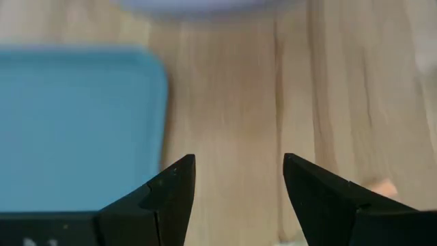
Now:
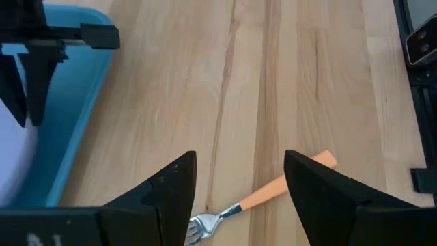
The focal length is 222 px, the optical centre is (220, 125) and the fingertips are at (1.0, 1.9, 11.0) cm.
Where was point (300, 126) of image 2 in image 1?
[357, 154]
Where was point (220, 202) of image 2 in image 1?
[291, 232]
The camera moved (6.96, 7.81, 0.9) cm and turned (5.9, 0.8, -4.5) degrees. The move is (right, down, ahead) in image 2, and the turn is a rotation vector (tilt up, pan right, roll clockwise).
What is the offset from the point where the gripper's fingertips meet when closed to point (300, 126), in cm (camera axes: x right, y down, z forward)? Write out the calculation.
Match in image 1: (357, 154)
Lens distortion: small
Without the rotation = (357, 154) rotated by (-5.9, -0.8, 4.5) degrees = (352, 188)
Disparity in y = 188 − 126 = 62 px
Pixels from centre = 188 − 125 = 63 px
Depth = (focal length × move down − pixels from centre × move ahead) ÷ disparity = (222 × 7.81 − 63 × 0.9) ÷ 62 = (1733.82 − 56.7) ÷ 62 = 1677.12 ÷ 62 = 27.1 cm
Right of the camera = (x − centre x) × depth ÷ focal length = (300 − 220) × 27.1 ÷ 222 = 9.8 cm
Down from the camera = (y − centre y) × depth ÷ focal length = (126 − 125) × 27.1 ÷ 222 = 0.1 cm
Offset = (right, down, depth) − fingertips = (9.8, 0.1, 27.1) − (1.0, 1.9, 11.0) = (8.8, -1.8, 16.1) cm
Is that point where the fingertips would close? no
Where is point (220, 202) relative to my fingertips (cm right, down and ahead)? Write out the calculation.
Match in image 1: (291, 232)
Lens distortion: small
Without the rotation = (291, 232) rotated by (-5.9, -0.8, 4.5) degrees = (282, 267)
Disparity in y = 267 − 202 = 65 px
Pixels from centre = 267 − 125 = 142 px
Depth = (focal length × move down − pixels from centre × move ahead) ÷ disparity = (222 × 7.81 − 142 × 0.9) ÷ 65 = (1733.82 − 127.8) ÷ 65 = 1606.02 ÷ 65 = 24.7 cm
Right of the camera = (x − centre x) × depth ÷ focal length = (220 − 220) × 24.7 ÷ 222 = 0.0 cm
Down from the camera = (y − centre y) × depth ÷ focal length = (202 − 125) × 24.7 ÷ 222 = 8.6 cm
Offset = (right, down, depth) − fingertips = (0.0, 8.6, 24.7) − (1.0, 1.9, 11.0) = (-1.0, 6.7, 13.7) cm
Is that point where the fingertips would close? no
